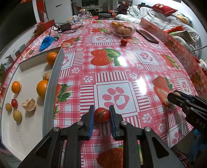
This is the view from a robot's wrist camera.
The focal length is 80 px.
is point (81, 138) closer than 30 millimetres to the camera Answer: Nope
How far from the camera would you say point (110, 21) is? Give it in mm. Answer: 455
Could you estimate how far point (73, 68) is from the camera? Give it in mm. Answer: 174
Verify: point (47, 126) has smaller depth from the camera than the pink strawberry-print tablecloth at pixel (129, 72). Answer: Yep
